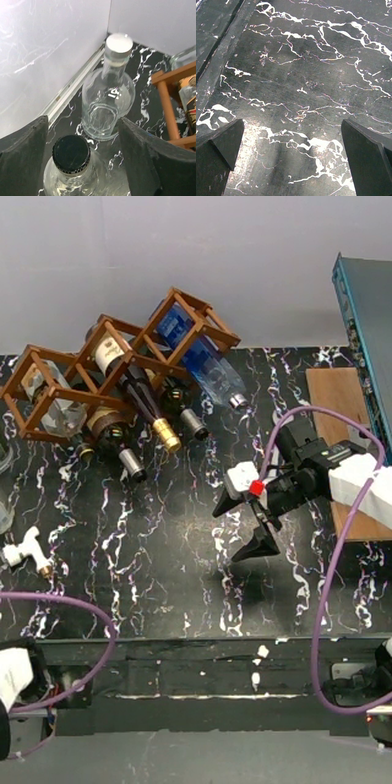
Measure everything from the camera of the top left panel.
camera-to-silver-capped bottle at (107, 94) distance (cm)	28.5
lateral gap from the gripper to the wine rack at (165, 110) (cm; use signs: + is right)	11.9
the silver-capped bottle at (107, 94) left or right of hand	right
